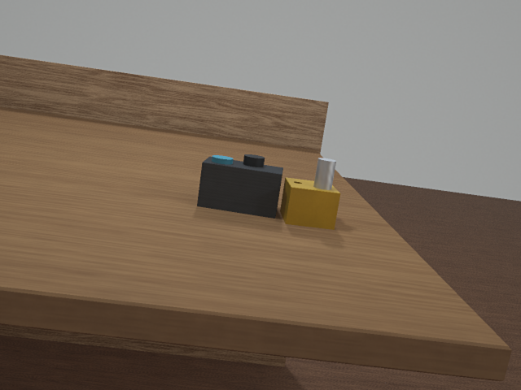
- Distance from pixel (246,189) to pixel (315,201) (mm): 89
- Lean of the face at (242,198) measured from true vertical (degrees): 0
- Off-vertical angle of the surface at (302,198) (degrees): 0
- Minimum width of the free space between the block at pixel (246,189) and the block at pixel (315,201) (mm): 4
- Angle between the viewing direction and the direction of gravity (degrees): 78
